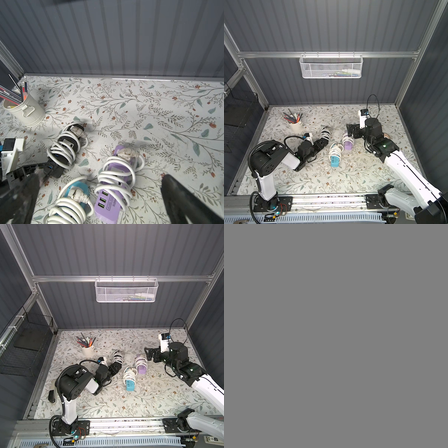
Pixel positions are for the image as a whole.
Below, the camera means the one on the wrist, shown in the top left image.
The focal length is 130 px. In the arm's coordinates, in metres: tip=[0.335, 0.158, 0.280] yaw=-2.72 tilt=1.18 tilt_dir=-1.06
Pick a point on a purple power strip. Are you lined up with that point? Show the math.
Purple power strip: pixel (107, 202)
Spot straight below the gripper: (122, 208)
Gap right in the image: about -0.028 m
Gap up in the image: about 0.010 m
Image right, in the arm's axes = (cos(yaw), sin(yaw)) = (cos(-2.72), sin(-2.72)) = (-0.912, -0.409)
Image up, in the arm's axes = (-sin(yaw), cos(yaw)) = (0.409, -0.912)
Move = gap right * image right + gap up * image up = -0.028 * (-0.912, -0.409) + 0.010 * (0.409, -0.912) = (0.030, 0.002) m
Goal = tip + move = (0.335, 0.158) + (0.030, 0.002) = (0.365, 0.160) m
Length of the move = sqrt(0.030^2 + 0.002^2) = 0.030 m
Lined up (within 0.02 m)? 0.030 >= 0.02, so no
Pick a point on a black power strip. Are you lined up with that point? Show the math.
Black power strip: pixel (71, 140)
Spot straight below the gripper: (122, 208)
Gap right in the image: about -0.135 m
Gap up in the image: about 0.154 m
Image right, in the arm's axes = (cos(yaw), sin(yaw)) = (cos(-2.72), sin(-2.72)) = (-0.912, -0.409)
Image up, in the arm's axes = (-sin(yaw), cos(yaw)) = (0.409, -0.912)
Move = gap right * image right + gap up * image up = -0.135 * (-0.912, -0.409) + 0.154 * (0.409, -0.912) = (0.186, -0.085) m
Goal = tip + move = (0.335, 0.158) + (0.186, -0.085) = (0.521, 0.073) m
Length of the move = sqrt(0.186^2 + (-0.085)^2) = 0.205 m
Lined up (within 0.02 m)? 0.205 >= 0.02, so no
